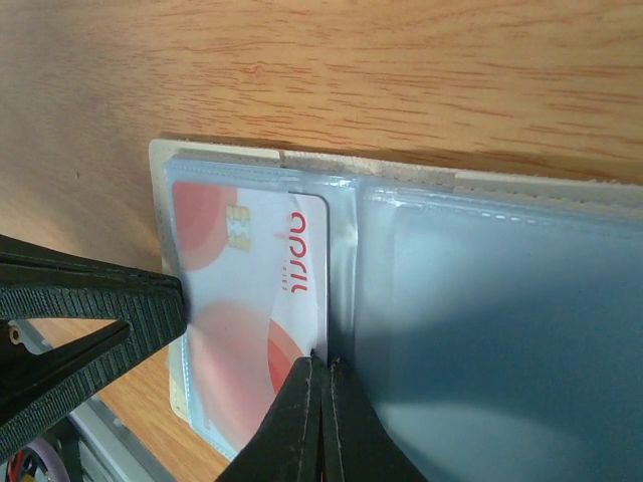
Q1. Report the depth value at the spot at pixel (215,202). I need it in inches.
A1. 4.1 in.

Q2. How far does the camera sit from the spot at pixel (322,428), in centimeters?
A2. 6.7 cm.

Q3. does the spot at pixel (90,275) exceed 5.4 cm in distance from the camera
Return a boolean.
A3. True

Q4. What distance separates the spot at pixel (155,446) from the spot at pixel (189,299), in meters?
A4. 0.107 m.

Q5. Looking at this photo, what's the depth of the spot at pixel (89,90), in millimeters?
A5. 151 mm.

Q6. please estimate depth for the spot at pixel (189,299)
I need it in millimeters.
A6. 121 mm.

